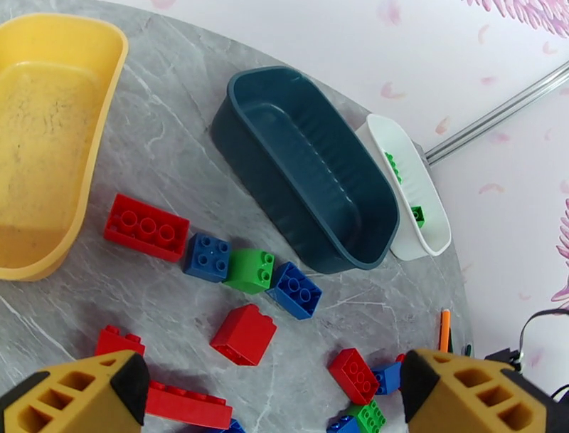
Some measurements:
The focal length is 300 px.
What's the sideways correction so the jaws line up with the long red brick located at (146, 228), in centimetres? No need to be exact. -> left: 10 cm
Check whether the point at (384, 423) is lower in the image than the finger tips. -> yes
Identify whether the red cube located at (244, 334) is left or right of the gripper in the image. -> left
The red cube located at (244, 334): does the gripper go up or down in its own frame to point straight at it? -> down
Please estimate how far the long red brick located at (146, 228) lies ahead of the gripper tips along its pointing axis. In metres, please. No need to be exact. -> 0.13 m
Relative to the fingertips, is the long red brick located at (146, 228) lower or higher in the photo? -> higher
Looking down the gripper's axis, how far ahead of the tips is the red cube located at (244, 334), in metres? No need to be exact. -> 0.09 m
